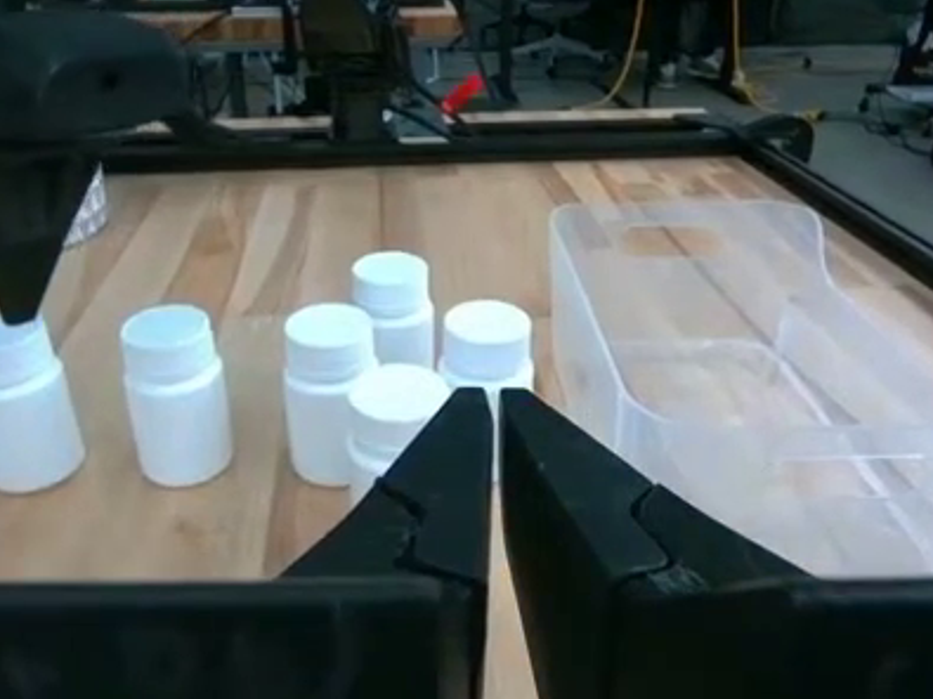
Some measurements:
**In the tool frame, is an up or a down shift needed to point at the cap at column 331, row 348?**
Down

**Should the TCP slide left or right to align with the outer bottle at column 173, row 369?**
Left

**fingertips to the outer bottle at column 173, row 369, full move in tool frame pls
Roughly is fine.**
Left: 115 mm, then down: 78 mm, then forward: 180 mm

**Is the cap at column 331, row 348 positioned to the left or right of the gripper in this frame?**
Left

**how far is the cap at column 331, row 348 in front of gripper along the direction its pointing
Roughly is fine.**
180 mm

